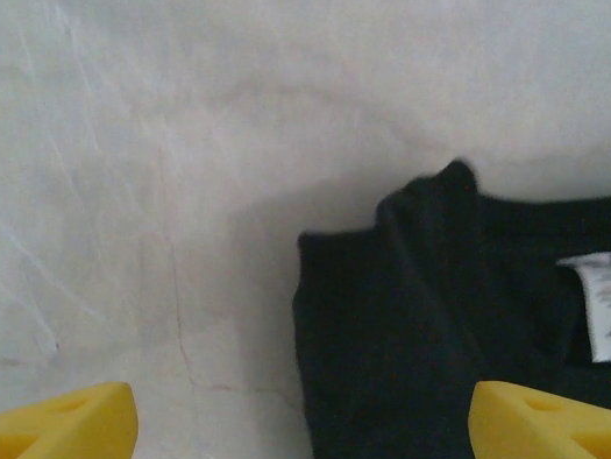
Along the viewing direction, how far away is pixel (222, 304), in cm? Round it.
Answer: About 17 centimeters from the camera.
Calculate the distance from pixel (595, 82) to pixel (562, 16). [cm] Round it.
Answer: Around 4 centimeters.
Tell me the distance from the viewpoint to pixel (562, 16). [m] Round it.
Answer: About 0.23 meters.
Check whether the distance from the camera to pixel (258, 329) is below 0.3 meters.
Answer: yes
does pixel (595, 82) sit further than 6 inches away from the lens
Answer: yes
